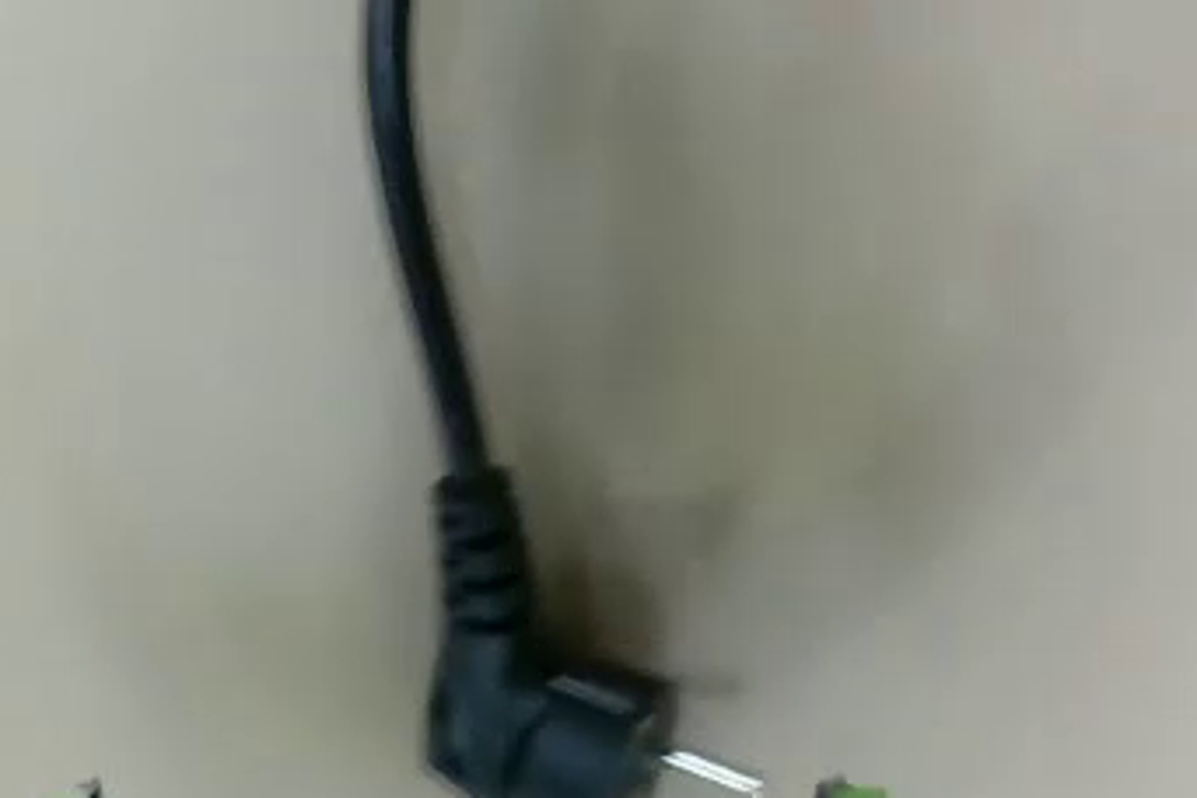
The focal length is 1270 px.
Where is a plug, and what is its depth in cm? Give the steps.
Pixel: (547, 736)
Edges: (455, 784), (603, 662)
Apparent size = sqrt((603 - 455)**2 + (784 - 662)**2) = 192 px
Actual size ~ 3.1 cm
Depth = focal length * actual size / apparent size = 1270 * 3.1 / 192 = 20.5 cm
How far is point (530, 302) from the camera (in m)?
0.197
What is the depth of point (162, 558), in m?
0.218
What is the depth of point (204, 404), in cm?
20.8
